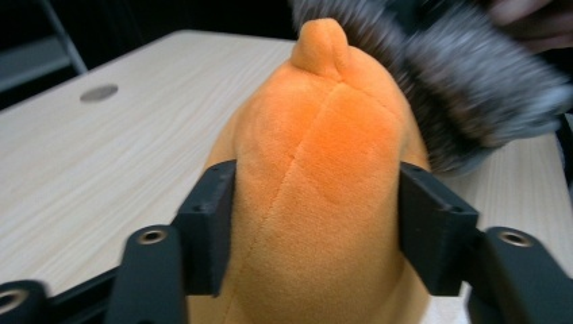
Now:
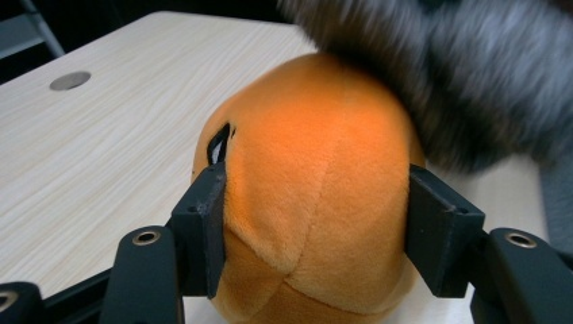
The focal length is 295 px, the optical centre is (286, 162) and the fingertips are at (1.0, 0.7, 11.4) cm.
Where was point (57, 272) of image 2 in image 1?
[83, 271]
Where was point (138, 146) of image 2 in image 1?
[163, 153]
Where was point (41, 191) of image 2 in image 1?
[71, 193]
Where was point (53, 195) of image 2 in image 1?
[82, 197]
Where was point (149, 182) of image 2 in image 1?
[174, 187]
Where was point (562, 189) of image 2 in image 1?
out of view
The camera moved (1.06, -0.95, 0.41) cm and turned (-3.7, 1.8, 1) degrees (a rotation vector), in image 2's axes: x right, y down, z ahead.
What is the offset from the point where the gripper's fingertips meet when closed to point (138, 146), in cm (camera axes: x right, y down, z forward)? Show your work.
In image 1: (163, 153)
Lens distortion: small
Without the rotation = (163, 153) rotated by (3.7, -1.8, -1) degrees = (151, 136)
Shift in x = 151 - 138 = 13 px
Pixels from centre = 151 - 286 = -135 px
Depth = (focal length * move right - pixels from centre * move ahead) / shift = (295 * 1.06 - (-135) * 0.41) / 13 = (312.7 - (-55.35)) / 13 = 368.05 / 13 = 28.3 cm
Right of the camera = (x - centre x) * depth / focal length = (138 - 286) * 28.3 / 295 = -14.2 cm
Down from the camera = (y - centre y) * depth / focal length = (146 - 162) * 28.3 / 295 = -1.5 cm
Offset = (right, down, depth) - fingertips = (-14.2, -1.5, 28.3) - (1.0, 0.7, 11.4) = (-15.2, -2.2, 16.9) cm
If I closed now, would that point be between the fingertips? no
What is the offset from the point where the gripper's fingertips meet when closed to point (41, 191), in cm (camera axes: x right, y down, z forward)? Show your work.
In image 1: (71, 193)
Lens distortion: small
Without the rotation = (71, 193) rotated by (3.7, -1.8, -1) degrees = (58, 178)
Shift in x = 58 - 41 = 17 px
Pixels from centre = 58 - 286 = -228 px
Depth = (focal length * move right - pixels from centre * move ahead) / shift = (295 * 1.06 - (-228) * 0.41) / 17 = (312.7 - (-93.48)) / 17 = 406.18 / 17 = 23.9 cm
Right of the camera: about -20.2 cm
Down from the camera: about 2.4 cm
Offset = (right, down, depth) - fingertips = (-20.2, 2.4, 23.9) - (1.0, 0.7, 11.4) = (-21.2, 1.7, 12.5) cm
If I closed now, would that point be between the fingertips? no
